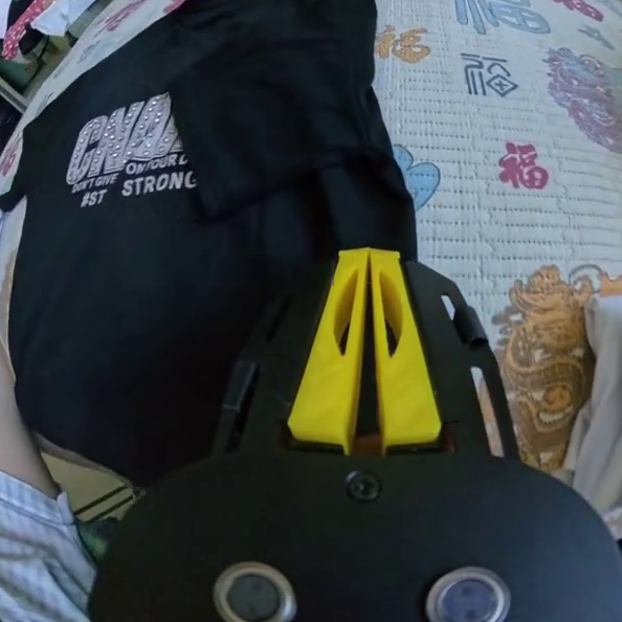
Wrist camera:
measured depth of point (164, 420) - 24.4cm.
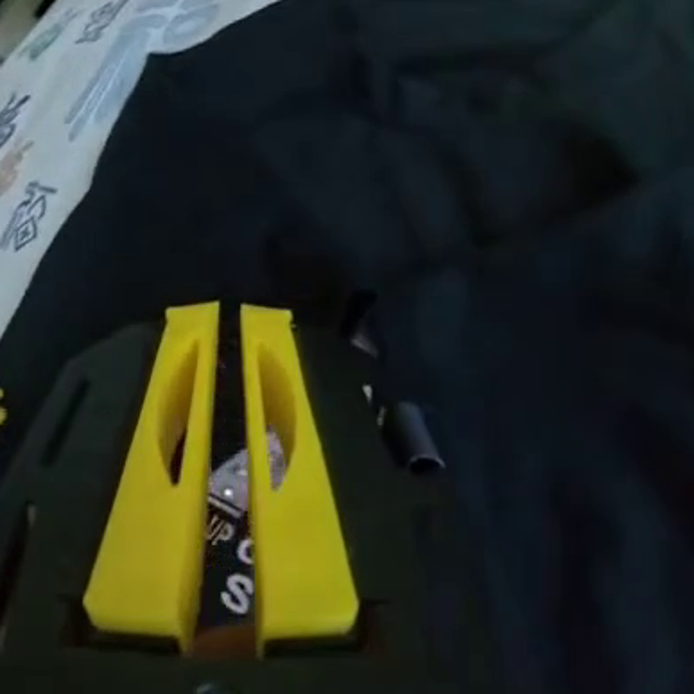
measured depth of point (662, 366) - 16.8cm.
